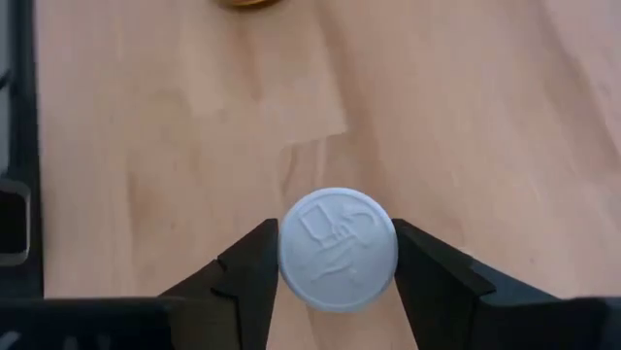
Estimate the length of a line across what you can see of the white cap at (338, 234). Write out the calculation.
True size ≈ 3.7 cm
Endpoints: (338, 188), (338, 311)
Apparent size = 311 − 188 = 123 px
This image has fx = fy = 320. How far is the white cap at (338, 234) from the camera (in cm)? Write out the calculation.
Depth = focal length × true size / apparent size = 320 × 3.7 / 123 = 9.6 cm
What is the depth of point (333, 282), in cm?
9.5
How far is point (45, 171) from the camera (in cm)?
20.1
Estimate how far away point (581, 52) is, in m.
0.19
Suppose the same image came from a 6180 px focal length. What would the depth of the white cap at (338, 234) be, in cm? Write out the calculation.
Depth = focal length × true size / apparent size = 6180 × 3.7 / 123 = 185.9 cm
